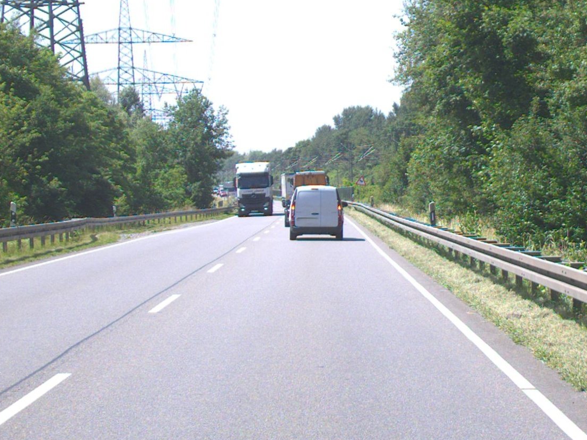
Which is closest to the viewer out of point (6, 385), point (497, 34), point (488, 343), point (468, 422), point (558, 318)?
point (468, 422)

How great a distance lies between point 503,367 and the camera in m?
15.7

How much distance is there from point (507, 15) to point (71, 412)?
41547 mm

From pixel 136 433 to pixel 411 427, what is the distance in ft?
5.80

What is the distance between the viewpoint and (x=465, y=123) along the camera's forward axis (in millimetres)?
78359

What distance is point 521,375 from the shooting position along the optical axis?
15.0 metres

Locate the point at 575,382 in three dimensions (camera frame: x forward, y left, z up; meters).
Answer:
(14.48, -2.25, -1.29)

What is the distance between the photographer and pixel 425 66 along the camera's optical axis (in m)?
68.3

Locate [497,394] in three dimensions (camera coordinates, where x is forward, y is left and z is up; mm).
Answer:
(13640, -1535, -1306)

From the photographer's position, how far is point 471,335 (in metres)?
19.2

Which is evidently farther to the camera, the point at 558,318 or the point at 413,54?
the point at 413,54

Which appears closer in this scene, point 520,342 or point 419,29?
point 520,342

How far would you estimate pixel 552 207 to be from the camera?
4328 cm

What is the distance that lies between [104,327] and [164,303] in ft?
14.1

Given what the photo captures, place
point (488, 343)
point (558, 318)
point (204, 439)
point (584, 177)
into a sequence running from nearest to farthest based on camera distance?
point (204, 439), point (488, 343), point (558, 318), point (584, 177)

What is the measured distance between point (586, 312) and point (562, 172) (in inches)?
930

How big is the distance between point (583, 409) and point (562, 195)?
3094 cm

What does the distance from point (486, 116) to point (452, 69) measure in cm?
216

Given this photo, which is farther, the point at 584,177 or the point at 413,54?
the point at 413,54

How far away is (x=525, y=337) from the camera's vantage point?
18.7 m

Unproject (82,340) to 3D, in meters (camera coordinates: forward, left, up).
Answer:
(18.46, 2.13, -1.21)

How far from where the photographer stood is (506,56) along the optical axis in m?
54.6

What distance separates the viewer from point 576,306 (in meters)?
21.4
